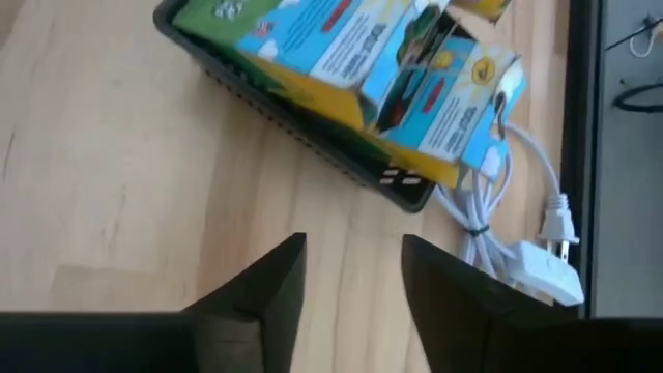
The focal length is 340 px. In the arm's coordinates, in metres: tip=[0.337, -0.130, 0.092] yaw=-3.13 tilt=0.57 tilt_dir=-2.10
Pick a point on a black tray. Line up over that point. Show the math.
Black tray: pixel (325, 136)
Going straight down, the gripper lands at: (292, 237)
Error right in the image ≈ 0.007 m
Error up in the image ≈ 0.052 m
Image right, in the arm's axes = (cos(yaw), sin(yaw)) = (cos(-3.13), sin(-3.13)) = (-1.000, -0.012)
Image up, in the arm's axes = (-sin(yaw), cos(yaw)) = (0.012, -1.000)
Move = error right * image right + error up * image up = 0.007 * (-1.000, -0.012) + 0.052 * (0.012, -1.000) = (-0.006, -0.052) m
Goal = tip + move = (0.337, -0.130) + (-0.006, -0.052) = (0.331, -0.182) m
Distance to move = sqrt((-0.006)^2 + (-0.052)^2) = 0.052 m
Lined up already (within 0.02 m)? 0.052 >= 0.02, so no
